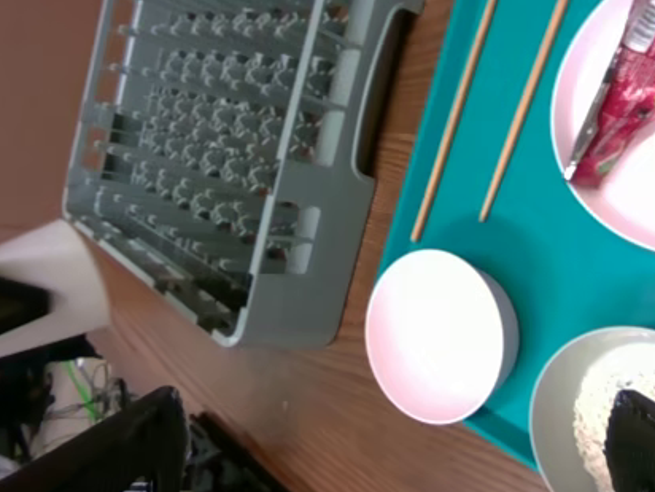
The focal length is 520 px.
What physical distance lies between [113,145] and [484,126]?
22.86 inches

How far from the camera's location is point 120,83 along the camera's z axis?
76.8 centimetres

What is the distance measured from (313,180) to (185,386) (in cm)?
39.8

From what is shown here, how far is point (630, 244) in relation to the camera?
0.302 metres

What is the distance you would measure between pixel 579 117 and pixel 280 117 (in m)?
0.332

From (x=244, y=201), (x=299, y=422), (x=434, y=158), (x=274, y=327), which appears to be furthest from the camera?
(x=244, y=201)

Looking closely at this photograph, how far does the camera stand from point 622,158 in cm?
30.4

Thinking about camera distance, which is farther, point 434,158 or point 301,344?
point 301,344

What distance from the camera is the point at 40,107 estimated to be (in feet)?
2.714

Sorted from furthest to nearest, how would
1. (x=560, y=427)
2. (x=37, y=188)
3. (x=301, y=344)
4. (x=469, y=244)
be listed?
(x=37, y=188), (x=301, y=344), (x=469, y=244), (x=560, y=427)

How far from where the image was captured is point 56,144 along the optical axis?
85.3 cm

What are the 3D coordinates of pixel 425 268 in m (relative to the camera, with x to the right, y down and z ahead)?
(0.073, 0.016, 0.376)

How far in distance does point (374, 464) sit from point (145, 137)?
21.63 inches

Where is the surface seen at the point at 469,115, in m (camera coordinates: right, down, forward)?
(0.114, -0.104, 0.398)

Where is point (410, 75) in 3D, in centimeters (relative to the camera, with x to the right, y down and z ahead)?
(7.5, -15.2, 45.0)

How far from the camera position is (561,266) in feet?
1.099

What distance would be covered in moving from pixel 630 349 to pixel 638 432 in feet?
0.837

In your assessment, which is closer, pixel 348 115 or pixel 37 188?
pixel 348 115

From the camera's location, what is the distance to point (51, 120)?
33.07 inches

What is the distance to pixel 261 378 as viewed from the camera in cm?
58.3

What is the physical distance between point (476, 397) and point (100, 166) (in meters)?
0.656

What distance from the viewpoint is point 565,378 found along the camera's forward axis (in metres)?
0.301

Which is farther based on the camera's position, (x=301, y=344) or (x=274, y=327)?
(x=301, y=344)
